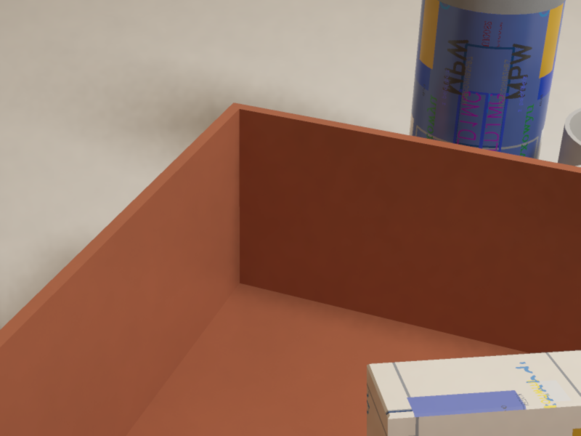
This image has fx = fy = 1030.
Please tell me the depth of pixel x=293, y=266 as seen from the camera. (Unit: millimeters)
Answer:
608
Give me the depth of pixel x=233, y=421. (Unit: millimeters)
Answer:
525
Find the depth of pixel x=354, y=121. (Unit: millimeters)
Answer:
832
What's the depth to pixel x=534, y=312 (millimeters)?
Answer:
564
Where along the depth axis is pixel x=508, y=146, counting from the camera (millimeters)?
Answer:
653
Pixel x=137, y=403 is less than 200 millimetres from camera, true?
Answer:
no
